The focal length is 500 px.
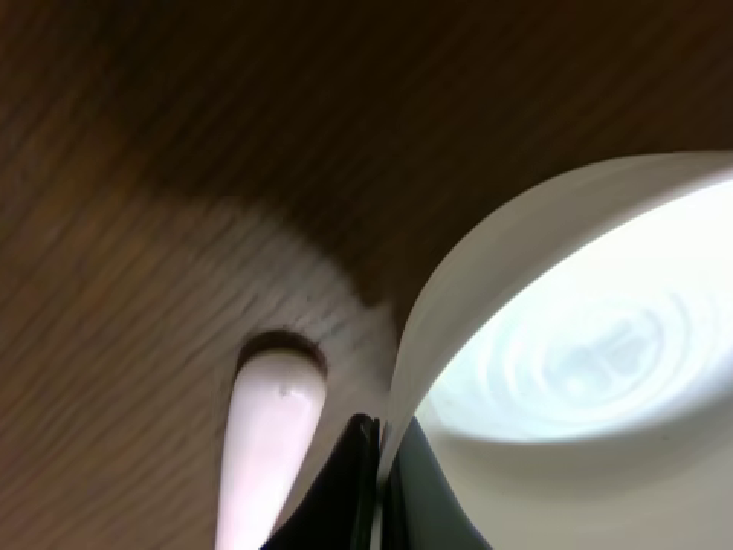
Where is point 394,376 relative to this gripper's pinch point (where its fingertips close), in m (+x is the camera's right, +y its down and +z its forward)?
(0.005, -0.010, 0.024)

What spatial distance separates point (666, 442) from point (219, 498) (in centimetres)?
12.1

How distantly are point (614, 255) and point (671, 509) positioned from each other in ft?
0.25

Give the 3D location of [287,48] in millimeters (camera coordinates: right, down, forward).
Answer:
(-14, -41, 89)

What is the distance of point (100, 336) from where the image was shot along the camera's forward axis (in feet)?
0.38

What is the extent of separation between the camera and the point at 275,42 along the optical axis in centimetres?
8.8

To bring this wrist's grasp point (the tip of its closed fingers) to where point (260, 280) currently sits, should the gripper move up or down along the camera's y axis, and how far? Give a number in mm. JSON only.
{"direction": "up", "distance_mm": 33}

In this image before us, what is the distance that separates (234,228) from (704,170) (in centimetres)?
9.5

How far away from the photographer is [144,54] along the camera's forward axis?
0.291 feet

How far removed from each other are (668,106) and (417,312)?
0.214ft

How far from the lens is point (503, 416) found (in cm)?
11.8

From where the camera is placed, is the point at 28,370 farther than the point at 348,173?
Yes

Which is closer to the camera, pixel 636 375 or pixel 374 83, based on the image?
pixel 374 83

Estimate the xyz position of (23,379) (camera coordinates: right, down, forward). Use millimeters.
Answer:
(-84, 26, 121)

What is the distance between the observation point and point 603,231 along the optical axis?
0.311 feet

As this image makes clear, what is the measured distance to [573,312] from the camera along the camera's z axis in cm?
10.7

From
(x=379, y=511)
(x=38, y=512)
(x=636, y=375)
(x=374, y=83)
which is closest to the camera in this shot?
(x=379, y=511)

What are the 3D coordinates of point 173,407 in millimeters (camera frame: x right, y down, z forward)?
(-49, 34, 127)

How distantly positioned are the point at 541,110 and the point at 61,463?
14.8 centimetres

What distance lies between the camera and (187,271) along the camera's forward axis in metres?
0.11

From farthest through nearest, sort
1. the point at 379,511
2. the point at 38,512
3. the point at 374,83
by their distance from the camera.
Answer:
1. the point at 38,512
2. the point at 374,83
3. the point at 379,511

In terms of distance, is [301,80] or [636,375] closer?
[301,80]

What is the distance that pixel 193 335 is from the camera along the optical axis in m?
0.12

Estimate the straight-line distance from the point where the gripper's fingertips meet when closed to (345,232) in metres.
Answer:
0.04

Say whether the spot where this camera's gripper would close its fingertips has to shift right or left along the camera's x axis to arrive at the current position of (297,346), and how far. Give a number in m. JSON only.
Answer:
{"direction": "left", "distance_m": 0.018}

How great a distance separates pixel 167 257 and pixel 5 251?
0.03 metres

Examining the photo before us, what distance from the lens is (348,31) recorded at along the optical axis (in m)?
0.09
